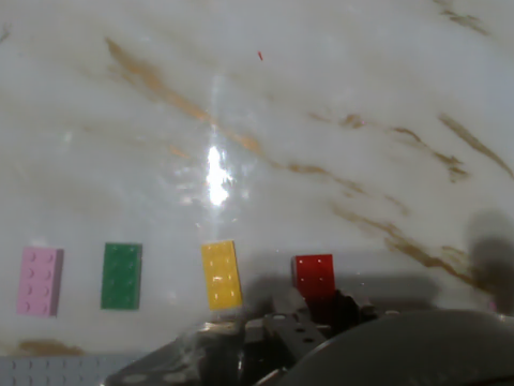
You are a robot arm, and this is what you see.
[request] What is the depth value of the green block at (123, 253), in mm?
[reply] about 232 millimetres
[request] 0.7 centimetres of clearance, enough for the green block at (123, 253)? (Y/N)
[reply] N
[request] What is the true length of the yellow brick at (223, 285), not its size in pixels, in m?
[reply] about 0.032 metres
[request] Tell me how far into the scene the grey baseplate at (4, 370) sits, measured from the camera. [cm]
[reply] about 23.4 centimetres
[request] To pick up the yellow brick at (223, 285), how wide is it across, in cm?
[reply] about 1.5 centimetres
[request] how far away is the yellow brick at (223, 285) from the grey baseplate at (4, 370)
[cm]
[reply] about 11.2 centimetres
